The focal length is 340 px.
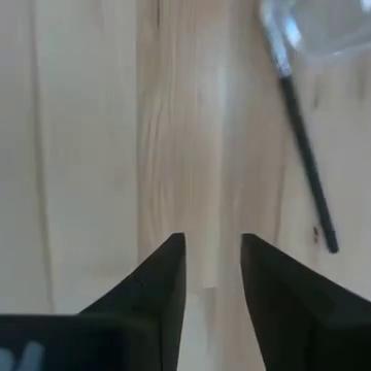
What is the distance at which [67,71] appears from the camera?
0.484 ft

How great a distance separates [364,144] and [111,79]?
0.139 metres

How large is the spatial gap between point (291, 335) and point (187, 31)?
13.5 centimetres

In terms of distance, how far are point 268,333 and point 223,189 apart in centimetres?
9.9

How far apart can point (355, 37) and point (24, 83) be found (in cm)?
16.2

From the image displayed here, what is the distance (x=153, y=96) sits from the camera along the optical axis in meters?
0.157

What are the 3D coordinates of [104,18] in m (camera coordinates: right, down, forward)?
(-0.035, -0.073, 0.146)

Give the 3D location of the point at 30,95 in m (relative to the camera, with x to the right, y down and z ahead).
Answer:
(-0.069, -0.040, 0.147)

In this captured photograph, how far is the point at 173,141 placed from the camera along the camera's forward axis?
0.537ft

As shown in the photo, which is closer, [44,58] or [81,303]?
[44,58]

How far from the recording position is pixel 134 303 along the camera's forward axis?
0.062 metres

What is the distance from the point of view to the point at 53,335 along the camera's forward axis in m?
0.036

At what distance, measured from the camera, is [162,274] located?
75 millimetres

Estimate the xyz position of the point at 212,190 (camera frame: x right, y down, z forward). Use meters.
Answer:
(0.014, 0.002, 0.173)

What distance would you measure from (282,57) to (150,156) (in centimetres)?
8.2

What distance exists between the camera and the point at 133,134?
159 millimetres

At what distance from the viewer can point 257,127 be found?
0.170 m

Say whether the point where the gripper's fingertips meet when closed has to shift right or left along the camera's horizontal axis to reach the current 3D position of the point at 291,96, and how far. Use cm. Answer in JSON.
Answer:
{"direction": "right", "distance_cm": 4.5}

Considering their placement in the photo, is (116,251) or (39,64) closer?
(39,64)

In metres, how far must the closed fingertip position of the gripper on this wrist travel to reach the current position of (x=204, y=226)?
0.067

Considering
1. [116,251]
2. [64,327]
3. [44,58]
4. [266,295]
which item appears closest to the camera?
[64,327]

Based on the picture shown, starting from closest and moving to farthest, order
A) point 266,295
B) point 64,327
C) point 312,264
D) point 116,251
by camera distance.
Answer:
point 64,327, point 266,295, point 116,251, point 312,264

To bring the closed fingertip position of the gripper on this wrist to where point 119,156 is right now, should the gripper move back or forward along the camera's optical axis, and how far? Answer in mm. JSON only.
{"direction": "forward", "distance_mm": 51}

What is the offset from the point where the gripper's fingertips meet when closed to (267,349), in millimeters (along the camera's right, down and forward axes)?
(11, 21, -27)

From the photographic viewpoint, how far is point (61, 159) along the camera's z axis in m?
0.155

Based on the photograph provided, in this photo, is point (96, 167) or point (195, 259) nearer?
point (96, 167)

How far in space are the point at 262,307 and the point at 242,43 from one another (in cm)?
12.4
